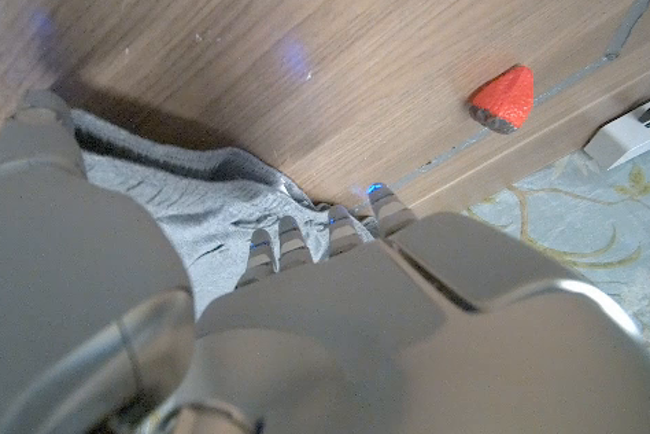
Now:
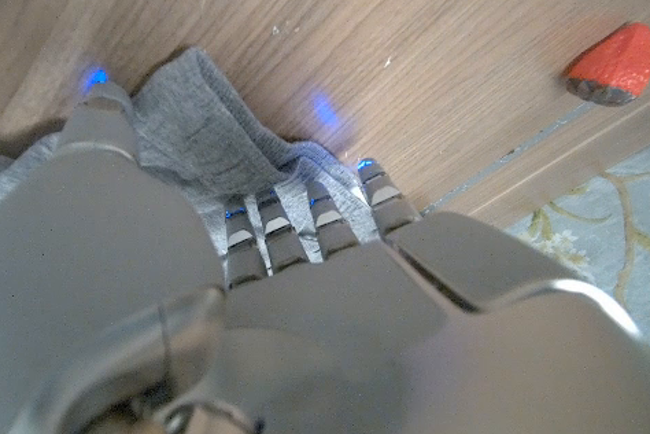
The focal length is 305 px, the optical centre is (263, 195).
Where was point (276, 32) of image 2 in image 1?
[198, 39]
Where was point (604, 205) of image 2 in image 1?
[508, 214]
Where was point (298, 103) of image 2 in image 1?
[224, 105]
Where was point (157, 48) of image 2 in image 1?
[77, 42]
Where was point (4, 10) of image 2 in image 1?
out of view
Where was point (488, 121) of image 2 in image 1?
[406, 135]
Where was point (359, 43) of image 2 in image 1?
[281, 57]
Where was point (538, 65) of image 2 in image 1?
[445, 91]
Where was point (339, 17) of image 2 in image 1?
[259, 32]
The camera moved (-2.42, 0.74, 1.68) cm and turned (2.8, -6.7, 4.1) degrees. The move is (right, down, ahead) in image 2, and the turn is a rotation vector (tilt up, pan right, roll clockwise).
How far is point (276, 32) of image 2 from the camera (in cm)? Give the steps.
In image 1: (198, 39)
Lens distortion: small, but non-square pixels can throw off triangulation
Estimated depth ≈ 13.9 cm
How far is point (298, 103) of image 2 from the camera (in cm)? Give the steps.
In image 1: (224, 105)
Lens distortion: small, but non-square pixels can throw off triangulation
Estimated depth ≈ 17.4 cm
